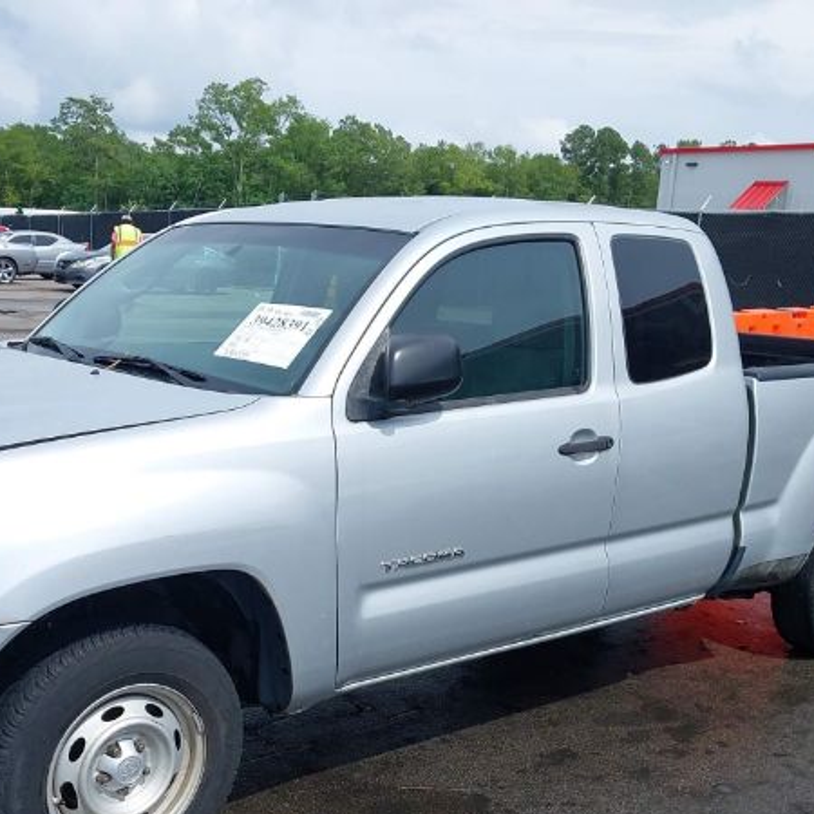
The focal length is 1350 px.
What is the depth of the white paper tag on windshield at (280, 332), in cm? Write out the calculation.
Edge pixels: (214, 355), (331, 310)
Actual span: about 38.7 cm
Span in the image = sqrt((331 - 214)^2 + (355 - 310)^2) = 125 px
Depth = focal length * actual span / span in the image = 1350 * 38.7 / 125 = 418.0 cm
